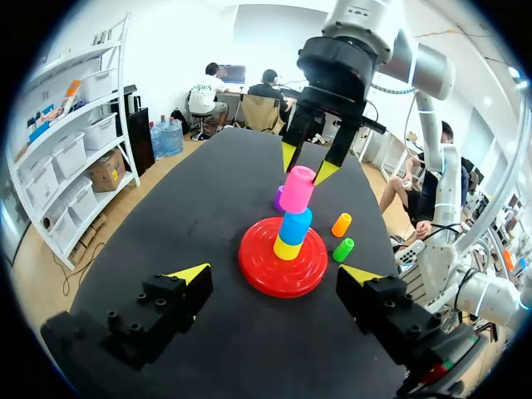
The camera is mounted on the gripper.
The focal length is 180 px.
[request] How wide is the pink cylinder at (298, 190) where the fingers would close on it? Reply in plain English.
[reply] My estimate is 0.035 meters.
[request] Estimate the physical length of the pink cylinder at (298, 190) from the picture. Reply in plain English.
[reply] Estimated 0.062 meters.
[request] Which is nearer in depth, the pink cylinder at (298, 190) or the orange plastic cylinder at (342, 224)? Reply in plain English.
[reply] The pink cylinder is nearer.
